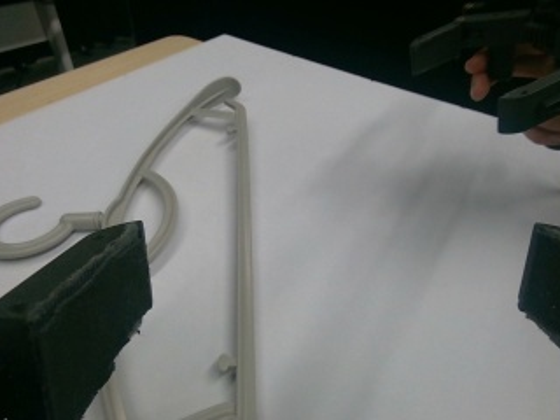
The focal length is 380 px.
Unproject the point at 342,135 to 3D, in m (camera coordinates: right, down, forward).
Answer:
(0.069, -0.082, 0.415)

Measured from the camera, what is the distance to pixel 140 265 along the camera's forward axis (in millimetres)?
83

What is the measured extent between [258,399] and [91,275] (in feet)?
0.560

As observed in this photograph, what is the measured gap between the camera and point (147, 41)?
5.014 ft

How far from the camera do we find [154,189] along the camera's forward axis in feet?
1.090

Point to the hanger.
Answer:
[242,263]

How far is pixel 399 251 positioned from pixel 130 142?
275 mm

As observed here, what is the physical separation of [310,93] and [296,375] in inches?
14.18

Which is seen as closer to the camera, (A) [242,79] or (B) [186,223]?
(B) [186,223]

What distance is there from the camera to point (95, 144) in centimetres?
37.5

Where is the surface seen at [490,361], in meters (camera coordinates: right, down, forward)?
(0.133, 0.095, 0.230)

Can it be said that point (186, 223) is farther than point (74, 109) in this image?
No

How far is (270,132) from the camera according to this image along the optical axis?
41.1cm

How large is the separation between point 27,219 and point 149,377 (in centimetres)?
17.0

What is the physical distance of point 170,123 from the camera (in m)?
0.391

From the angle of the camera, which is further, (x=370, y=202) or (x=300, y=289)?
(x=370, y=202)

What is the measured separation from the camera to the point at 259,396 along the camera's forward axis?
21.1 centimetres

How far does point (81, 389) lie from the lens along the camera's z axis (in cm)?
6.5
